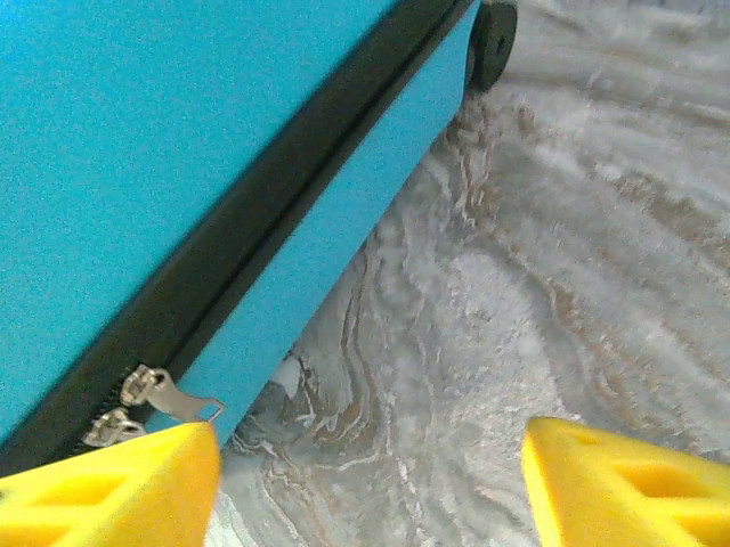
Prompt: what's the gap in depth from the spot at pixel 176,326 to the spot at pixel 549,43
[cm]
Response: 23 cm

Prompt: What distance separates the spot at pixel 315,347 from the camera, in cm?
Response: 24 cm

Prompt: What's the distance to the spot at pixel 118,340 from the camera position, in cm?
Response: 11 cm

